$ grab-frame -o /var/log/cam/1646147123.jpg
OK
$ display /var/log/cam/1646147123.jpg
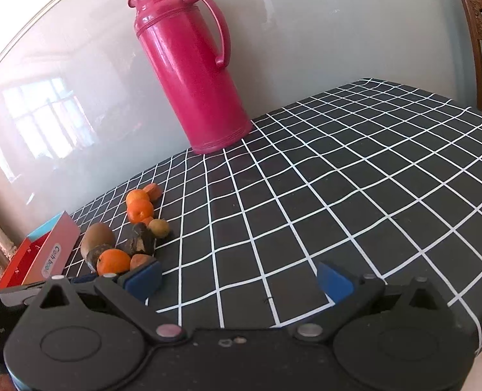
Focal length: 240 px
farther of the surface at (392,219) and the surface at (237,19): The surface at (237,19).
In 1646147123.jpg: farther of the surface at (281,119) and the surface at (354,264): The surface at (281,119).
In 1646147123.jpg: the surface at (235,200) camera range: 285 mm.
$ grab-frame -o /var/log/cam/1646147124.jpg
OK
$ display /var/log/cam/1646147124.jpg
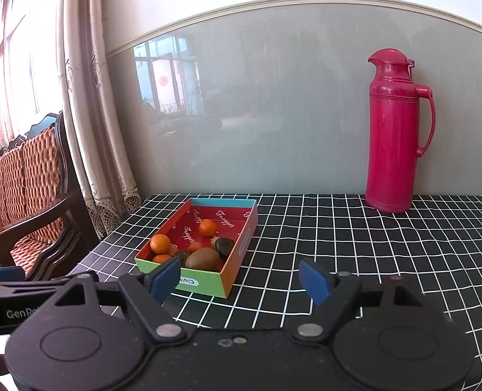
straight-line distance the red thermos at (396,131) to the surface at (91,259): 751 mm.
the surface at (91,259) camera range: 471 mm.
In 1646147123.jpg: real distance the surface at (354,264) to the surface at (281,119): 363 mm.
